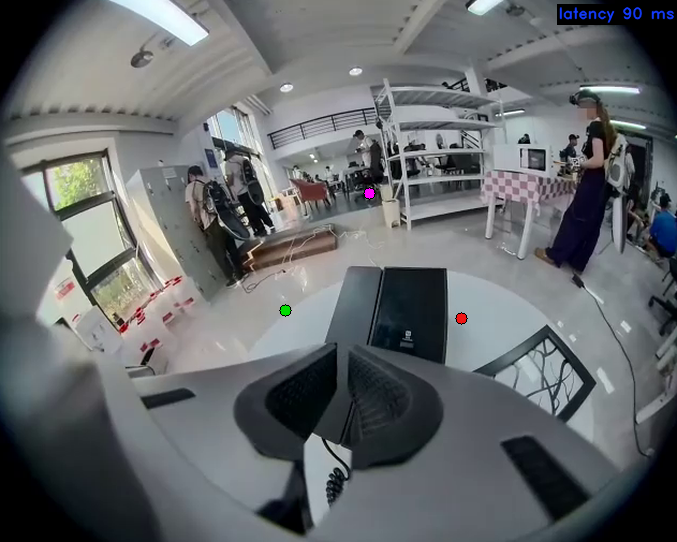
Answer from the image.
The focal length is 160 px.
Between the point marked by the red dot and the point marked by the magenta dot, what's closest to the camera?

point marked by the red dot

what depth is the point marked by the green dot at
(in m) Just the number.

1.38

